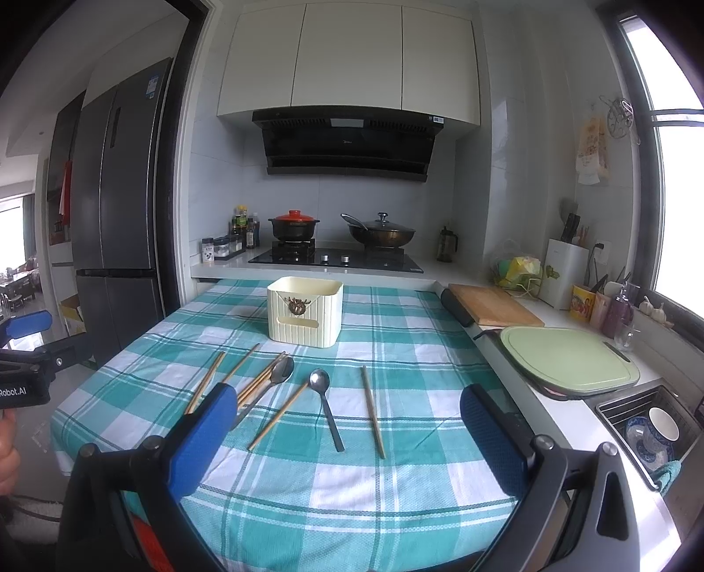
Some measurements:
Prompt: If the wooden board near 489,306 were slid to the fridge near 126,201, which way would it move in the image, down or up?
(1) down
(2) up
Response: 2

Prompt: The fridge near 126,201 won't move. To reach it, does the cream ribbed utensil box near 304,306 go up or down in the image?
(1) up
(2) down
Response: 1

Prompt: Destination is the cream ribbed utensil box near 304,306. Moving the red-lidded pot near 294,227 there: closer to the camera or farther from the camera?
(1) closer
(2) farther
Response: 1

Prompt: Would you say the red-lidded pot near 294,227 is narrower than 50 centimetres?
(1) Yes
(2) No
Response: 1

